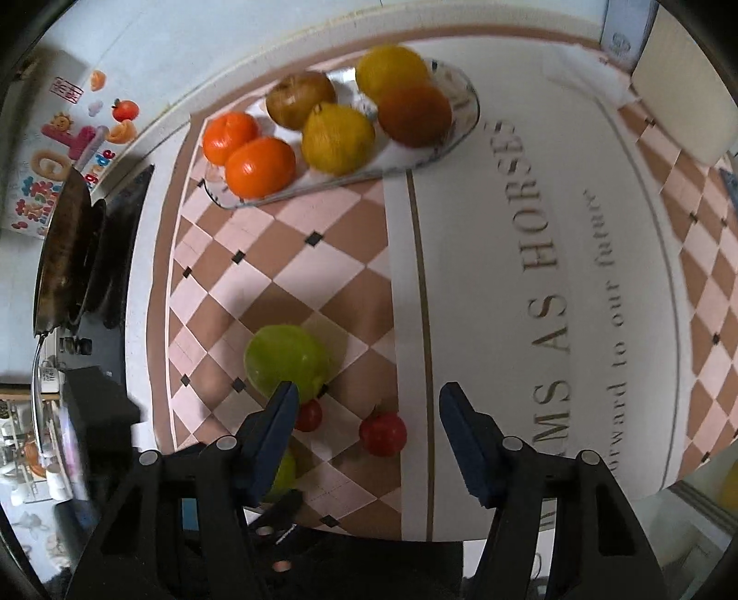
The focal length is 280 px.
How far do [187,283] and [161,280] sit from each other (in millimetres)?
64

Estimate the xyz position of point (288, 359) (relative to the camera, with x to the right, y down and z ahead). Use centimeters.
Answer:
(-4.9, 2.8, 17.1)

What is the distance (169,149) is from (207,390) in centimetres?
41.4

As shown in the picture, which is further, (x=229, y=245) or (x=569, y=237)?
(x=229, y=245)

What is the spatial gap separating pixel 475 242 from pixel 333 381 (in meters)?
0.147

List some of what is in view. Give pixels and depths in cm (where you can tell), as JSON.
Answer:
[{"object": "red fruit", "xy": [383, 434], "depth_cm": 16.9}, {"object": "dark pan", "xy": [65, 259]}, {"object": "glass tray", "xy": [455, 134]}]

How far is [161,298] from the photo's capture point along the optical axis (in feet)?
0.939

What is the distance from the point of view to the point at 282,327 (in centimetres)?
18.4

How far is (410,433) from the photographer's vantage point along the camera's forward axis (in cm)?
18.8

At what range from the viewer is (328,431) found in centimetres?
20.6

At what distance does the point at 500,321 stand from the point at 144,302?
413 mm

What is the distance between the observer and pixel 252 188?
20.0cm

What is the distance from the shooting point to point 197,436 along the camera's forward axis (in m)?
0.247

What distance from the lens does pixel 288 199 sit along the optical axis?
0.241 metres

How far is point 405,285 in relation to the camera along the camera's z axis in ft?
0.661

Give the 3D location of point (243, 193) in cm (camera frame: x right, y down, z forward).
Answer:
(-10.2, -9.9, 20.5)

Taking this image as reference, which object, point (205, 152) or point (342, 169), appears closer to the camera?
point (342, 169)

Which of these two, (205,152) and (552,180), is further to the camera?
(205,152)
